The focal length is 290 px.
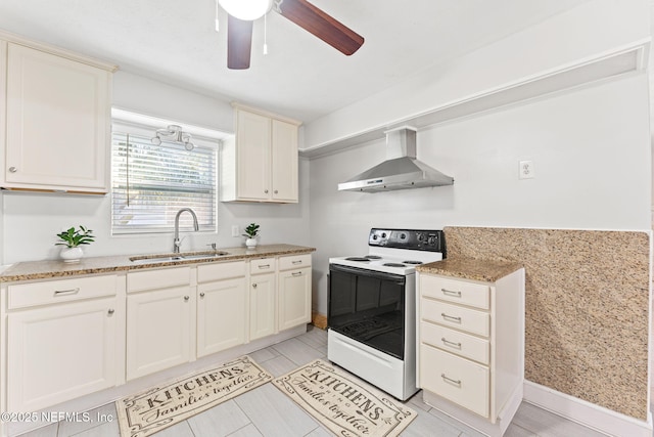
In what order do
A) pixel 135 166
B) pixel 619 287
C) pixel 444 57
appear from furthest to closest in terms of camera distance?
pixel 135 166, pixel 444 57, pixel 619 287

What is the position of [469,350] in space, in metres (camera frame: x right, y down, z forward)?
(0.82, 0.76, 1.67)

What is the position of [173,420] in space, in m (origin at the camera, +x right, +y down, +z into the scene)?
(-0.94, 1.23, 1.78)

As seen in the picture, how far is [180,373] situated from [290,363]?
863 millimetres

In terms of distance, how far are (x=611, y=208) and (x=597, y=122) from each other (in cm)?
52

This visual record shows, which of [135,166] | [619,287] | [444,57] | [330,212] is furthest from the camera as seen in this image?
[330,212]

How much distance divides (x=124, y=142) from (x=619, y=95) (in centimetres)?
353

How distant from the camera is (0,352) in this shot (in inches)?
62.1

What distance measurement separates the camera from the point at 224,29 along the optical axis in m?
1.75

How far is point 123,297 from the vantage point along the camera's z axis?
195 cm

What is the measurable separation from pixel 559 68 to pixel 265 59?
1.85 meters

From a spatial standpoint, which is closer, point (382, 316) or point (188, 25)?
point (188, 25)

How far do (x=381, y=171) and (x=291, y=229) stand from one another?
1567mm

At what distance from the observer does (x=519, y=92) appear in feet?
6.29

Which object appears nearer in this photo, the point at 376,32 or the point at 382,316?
the point at 376,32

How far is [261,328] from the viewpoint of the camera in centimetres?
271

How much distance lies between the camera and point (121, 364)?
1.94 m

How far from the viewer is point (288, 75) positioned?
7.62ft

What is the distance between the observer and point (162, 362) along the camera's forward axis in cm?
212

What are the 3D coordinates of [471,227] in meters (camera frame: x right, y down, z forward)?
(1.13, 0.07, 2.26)

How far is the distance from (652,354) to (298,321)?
2.60 meters

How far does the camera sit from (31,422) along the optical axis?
169 cm

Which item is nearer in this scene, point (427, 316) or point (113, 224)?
point (427, 316)
